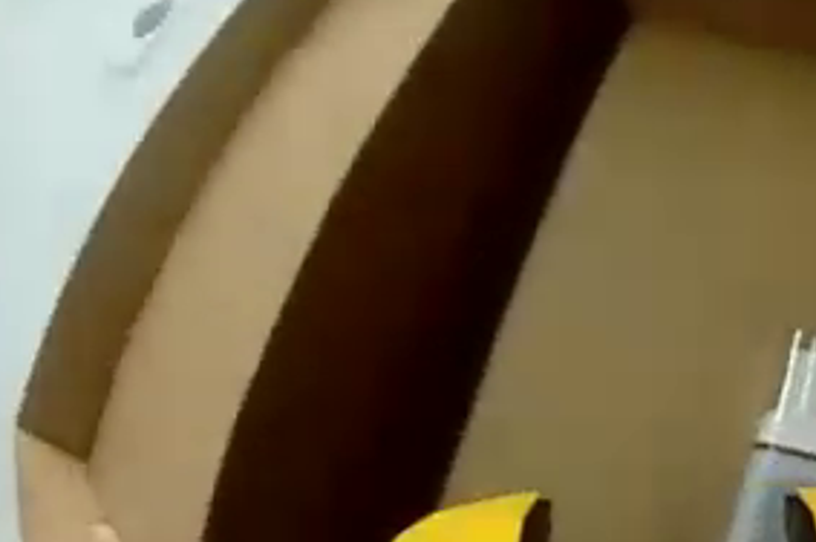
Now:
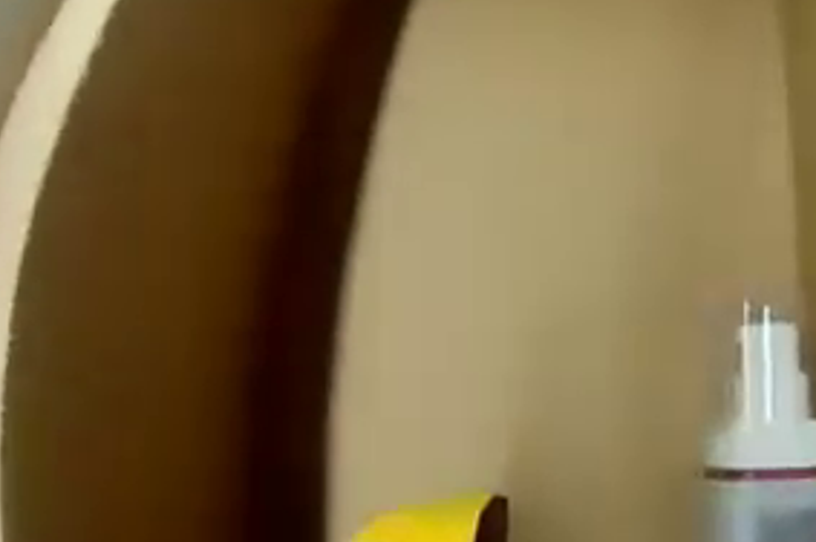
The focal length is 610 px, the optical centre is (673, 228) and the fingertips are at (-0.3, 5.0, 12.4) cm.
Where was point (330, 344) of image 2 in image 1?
[492, 335]
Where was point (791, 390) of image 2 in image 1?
out of view
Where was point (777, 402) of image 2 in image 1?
[809, 405]
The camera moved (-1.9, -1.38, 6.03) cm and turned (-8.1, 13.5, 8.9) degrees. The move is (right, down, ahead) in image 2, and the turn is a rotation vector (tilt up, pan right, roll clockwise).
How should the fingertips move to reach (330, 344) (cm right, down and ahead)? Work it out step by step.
In image 1: (492, 335)
Lens distortion: too large to triangulate
Depth by eye ≈ 13.5 cm
Right of the camera ≈ -8.7 cm
Down from the camera ≈ 2.9 cm
Offset = (right, down, depth) - fingertips = (-8.7, 2.9, 13.5) - (-0.3, 5.0, 12.4) = (-8.4, -2.1, 1.1) cm
Would closing now pinch that exact spot? no
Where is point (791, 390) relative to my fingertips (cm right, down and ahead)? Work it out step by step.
In image 1: out of view, so can't triangulate
Depth by eye ≈ 13.2 cm
Right of the camera ≈ 2.7 cm
Down from the camera ≈ 3.6 cm
Offset = (right, down, depth) - fingertips = (2.7, 3.6, 13.2) - (-0.3, 5.0, 12.4) = (3.0, -1.4, 0.8) cm
Would closing now pinch that exact spot? maybe
